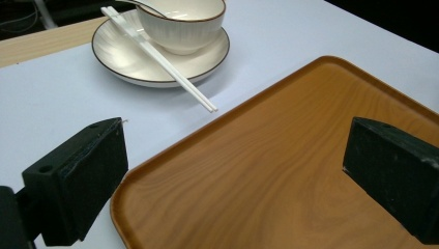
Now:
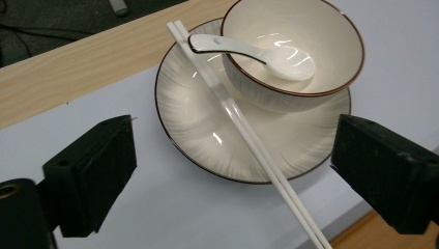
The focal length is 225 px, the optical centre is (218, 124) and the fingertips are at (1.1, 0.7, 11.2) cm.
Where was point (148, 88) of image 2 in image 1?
[88, 53]
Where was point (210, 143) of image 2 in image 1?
[140, 75]
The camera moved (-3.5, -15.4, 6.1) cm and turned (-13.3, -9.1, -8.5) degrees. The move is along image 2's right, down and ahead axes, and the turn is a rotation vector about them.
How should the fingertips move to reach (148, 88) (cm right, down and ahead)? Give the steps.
Match in image 1: (88, 53)
Lens distortion: small
Without the rotation = (88, 53) rotated by (13.3, 9.1, 8.5) degrees = (136, -19)
Disparity in y = -19 - 88 = -107 px
Pixels from centre = -19 - 124 = -143 px
Depth = (focal length · move down - pixels from centre · move ahead) / disparity = (225 · (-15.4) - (-143) · 6.1) / (-107) = (-3465 - (-872.3)) / (-107) = -2592.7 / (-107) = 24.2 cm
Right of the camera = (x - centre x) · depth / focal length = (148 - 218) · 24.2 / 225 = -7.5 cm
Down from the camera = (y - centre y) · depth / focal length = (88 - 124) · 24.2 / 225 = -3.9 cm
From the fingertips = (right, down, depth) - fingertips = (-7.5, -3.9, 24.2) - (1.1, 0.7, 11.2) = (-8.6, -4.6, 13.0) cm
Between the fingers? no
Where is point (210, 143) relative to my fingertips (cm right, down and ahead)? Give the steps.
Match in image 1: (140, 75)
Lens distortion: small
Without the rotation = (140, 75) rotated by (13.3, 9.1, 8.5) degrees = (186, 10)
Disparity in y = 10 - 143 = -133 px
Pixels from centre = 10 - 124 = -114 px
Depth = (focal length · move down - pixels from centre · move ahead) / disparity = (225 · (-15.4) - (-114) · 6.1) / (-133) = (-3465 - (-695.4)) / (-133) = -2769.6 / (-133) = 20.8 cm
Right of the camera = (x - centre x) · depth / focal length = (210 - 218) · 20.8 / 225 = -0.7 cm
Down from the camera = (y - centre y) · depth / focal length = (143 - 124) · 20.8 / 225 = 1.8 cm
From the fingertips = (right, down, depth) - fingertips = (-0.7, 1.8, 20.8) - (1.1, 0.7, 11.2) = (-1.8, 1.1, 9.6) cm
Between the fingers? no
